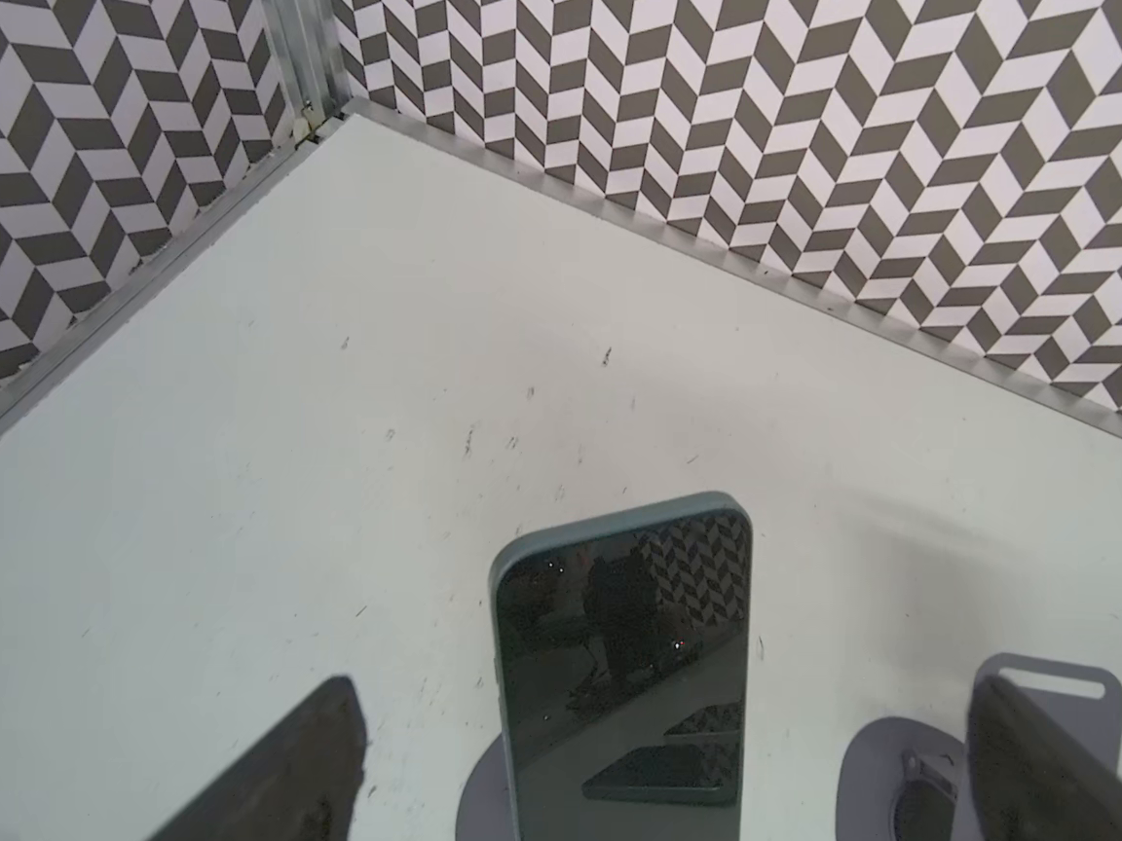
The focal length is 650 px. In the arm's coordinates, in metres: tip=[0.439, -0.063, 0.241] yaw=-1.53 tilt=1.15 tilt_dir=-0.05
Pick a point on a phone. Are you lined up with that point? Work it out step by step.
Phone: pixel (621, 672)
Spot straight below the gripper: (566, 815)
Gap right in the picture ≈ 0.010 m
Gap up in the picture ≈ 0.029 m
Picture right, in the arm's axes = (cos(yaw), sin(yaw)) = (cos(-1.53), sin(-1.53)) = (0.041, -0.999)
Picture up, in the arm's axes = (-sin(yaw), cos(yaw)) = (0.999, 0.041)
Move = gap right × picture right + gap up × picture up = 0.010 × (0.041, -0.999) + 0.029 × (0.999, 0.041) = (0.029, -0.009) m
Goal = tip + move = (0.439, -0.063) + (0.029, -0.009) = (0.468, -0.072) m
Length of the move = √(0.029² + (-0.009)²) = 0.030 m
Lined up (within 0.02 m)? 0.030 ≥ 0.02, so no
